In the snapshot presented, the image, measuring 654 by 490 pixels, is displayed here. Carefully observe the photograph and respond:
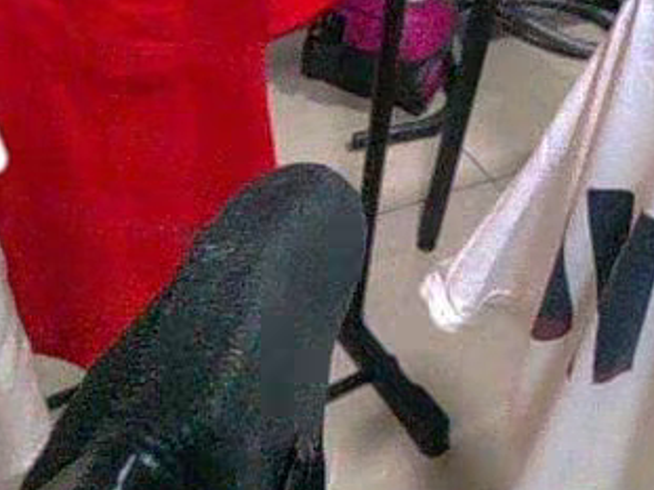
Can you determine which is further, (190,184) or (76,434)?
(190,184)

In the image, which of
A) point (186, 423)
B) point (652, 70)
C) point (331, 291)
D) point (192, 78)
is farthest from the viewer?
point (192, 78)

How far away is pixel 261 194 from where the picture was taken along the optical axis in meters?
0.094

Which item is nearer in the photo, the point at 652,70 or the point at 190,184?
the point at 652,70

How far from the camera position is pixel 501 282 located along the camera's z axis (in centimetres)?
48.4

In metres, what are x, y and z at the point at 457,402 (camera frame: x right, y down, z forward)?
(0.160, 0.192, 1.057)

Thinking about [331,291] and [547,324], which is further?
[547,324]

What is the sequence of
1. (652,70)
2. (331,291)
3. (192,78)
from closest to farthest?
(331,291) → (652,70) → (192,78)

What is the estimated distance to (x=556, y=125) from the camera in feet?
1.376

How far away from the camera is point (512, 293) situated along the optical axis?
48.6 cm

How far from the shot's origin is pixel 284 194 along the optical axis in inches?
3.69

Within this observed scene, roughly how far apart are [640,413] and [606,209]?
10.8cm

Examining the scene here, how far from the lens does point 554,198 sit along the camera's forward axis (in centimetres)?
44.0

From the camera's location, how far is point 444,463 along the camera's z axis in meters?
0.996

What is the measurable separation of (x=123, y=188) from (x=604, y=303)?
0.378 meters

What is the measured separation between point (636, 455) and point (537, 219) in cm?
13.2

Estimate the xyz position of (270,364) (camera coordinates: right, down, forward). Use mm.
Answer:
(-4, 10, 74)

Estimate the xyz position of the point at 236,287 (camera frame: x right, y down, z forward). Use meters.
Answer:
(-0.007, 0.003, 0.075)

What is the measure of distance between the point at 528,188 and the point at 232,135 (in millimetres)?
240

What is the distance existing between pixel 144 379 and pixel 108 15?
1.754 ft

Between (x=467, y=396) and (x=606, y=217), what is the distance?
0.691 metres

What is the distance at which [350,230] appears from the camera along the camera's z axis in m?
0.102

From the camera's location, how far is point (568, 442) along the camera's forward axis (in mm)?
454
